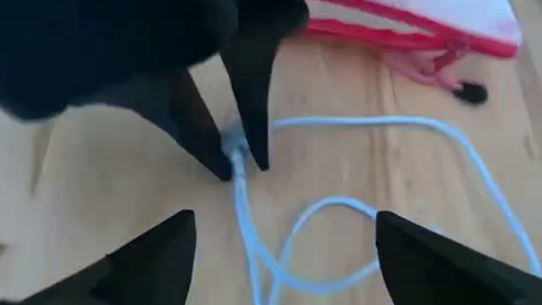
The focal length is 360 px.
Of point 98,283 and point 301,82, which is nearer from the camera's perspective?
point 98,283

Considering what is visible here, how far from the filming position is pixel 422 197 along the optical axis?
0.624 feet

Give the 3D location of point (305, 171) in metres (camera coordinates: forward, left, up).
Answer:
(0.183, -0.017, -0.010)

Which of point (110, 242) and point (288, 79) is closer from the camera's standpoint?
point (110, 242)

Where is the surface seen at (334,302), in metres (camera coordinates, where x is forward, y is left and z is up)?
(0.160, -0.028, -0.067)

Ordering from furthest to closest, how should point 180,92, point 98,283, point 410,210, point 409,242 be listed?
point 410,210
point 180,92
point 409,242
point 98,283

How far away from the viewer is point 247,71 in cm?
13.2

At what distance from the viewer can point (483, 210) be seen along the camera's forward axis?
194 mm

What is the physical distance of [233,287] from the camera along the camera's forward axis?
0.507 ft

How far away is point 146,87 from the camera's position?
0.404 ft

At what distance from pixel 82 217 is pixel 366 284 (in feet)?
0.430

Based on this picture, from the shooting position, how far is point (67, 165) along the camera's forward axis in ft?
0.531

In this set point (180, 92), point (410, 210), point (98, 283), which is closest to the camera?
point (98, 283)

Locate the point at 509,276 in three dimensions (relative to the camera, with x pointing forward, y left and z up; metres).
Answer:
(0.069, -0.045, -0.023)

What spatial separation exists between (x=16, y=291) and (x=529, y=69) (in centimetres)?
30.9

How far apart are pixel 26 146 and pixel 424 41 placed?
0.213m

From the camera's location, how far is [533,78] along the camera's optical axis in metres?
0.240

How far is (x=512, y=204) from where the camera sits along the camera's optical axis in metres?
0.199

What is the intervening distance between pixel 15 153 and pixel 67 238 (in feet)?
0.159

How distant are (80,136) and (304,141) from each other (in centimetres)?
11.0

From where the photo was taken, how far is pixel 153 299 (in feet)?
0.228

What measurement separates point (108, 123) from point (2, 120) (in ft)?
0.157

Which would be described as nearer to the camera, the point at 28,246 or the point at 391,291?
the point at 391,291
